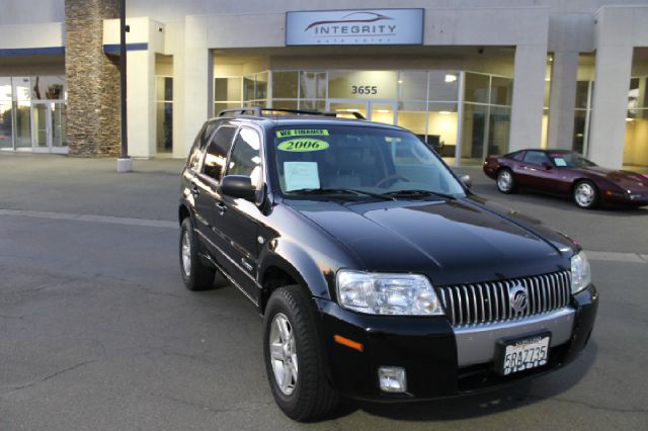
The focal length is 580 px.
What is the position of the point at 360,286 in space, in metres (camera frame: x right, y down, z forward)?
(0.19, 0.37, 3.00)

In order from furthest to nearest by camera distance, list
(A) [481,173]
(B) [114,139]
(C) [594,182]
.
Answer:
(B) [114,139], (A) [481,173], (C) [594,182]

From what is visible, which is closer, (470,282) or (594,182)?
(470,282)

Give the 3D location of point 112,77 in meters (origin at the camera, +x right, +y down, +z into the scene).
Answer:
(-9.15, -5.99, 25.02)

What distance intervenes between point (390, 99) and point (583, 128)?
9108 millimetres

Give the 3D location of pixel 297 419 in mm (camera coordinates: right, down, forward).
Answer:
(-155, 1179, 3336)

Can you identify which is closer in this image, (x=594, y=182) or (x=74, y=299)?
(x=74, y=299)

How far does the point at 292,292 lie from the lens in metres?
3.39

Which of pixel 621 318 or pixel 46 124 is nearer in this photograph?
pixel 621 318

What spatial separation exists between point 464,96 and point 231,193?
2077 centimetres

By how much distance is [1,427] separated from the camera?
3303mm

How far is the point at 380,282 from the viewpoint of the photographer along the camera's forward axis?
298 centimetres

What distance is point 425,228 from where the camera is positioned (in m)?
3.46

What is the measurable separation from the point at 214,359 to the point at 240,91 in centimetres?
2416

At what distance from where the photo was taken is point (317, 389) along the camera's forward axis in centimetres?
316

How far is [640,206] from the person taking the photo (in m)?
13.0

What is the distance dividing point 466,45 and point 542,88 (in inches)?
125

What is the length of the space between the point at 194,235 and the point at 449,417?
3.34 metres

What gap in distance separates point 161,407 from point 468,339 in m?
1.93

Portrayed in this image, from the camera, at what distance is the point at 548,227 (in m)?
3.94

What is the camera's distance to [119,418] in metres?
3.43

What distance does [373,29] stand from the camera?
70.3 ft

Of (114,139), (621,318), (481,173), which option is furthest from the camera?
(114,139)
